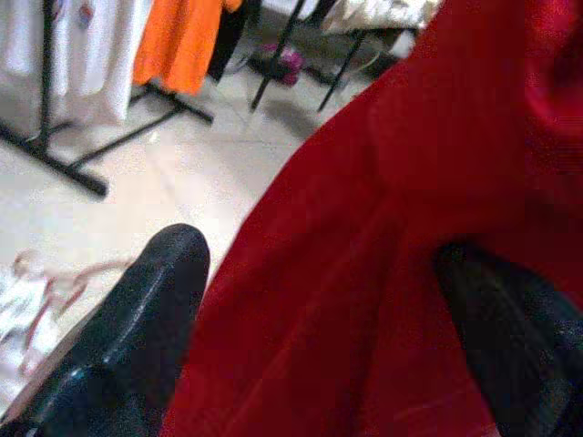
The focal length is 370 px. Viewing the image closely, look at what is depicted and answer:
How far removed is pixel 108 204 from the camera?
922 mm

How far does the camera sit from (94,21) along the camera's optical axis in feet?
2.624

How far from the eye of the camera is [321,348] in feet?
0.360

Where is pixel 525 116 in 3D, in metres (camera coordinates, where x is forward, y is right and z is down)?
(0.065, 0.041, -0.018)

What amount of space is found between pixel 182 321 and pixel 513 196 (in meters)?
0.077

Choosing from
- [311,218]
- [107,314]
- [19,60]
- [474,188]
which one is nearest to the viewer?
[107,314]

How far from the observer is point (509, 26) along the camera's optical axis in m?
0.063

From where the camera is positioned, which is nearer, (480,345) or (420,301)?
(480,345)

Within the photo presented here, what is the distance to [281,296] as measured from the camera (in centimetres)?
12.9

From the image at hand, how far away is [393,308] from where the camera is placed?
0.102m

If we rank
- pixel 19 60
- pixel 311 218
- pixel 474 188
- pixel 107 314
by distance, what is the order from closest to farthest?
pixel 107 314, pixel 474 188, pixel 311 218, pixel 19 60

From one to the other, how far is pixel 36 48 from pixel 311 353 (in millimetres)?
935

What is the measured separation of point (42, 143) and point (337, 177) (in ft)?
3.251

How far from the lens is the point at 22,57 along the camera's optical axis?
77.6cm

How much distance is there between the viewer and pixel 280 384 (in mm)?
116

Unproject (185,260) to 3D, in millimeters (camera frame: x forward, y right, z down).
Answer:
(84, -25, 10)

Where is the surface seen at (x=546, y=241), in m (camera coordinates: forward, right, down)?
(0.082, 0.057, 0.005)

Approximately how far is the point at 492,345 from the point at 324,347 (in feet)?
0.159

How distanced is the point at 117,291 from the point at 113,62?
95.4cm

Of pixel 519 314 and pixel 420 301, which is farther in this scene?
pixel 420 301

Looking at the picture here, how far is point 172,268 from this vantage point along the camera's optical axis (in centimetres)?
7.6

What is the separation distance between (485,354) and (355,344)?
0.127 ft

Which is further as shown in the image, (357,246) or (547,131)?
(357,246)
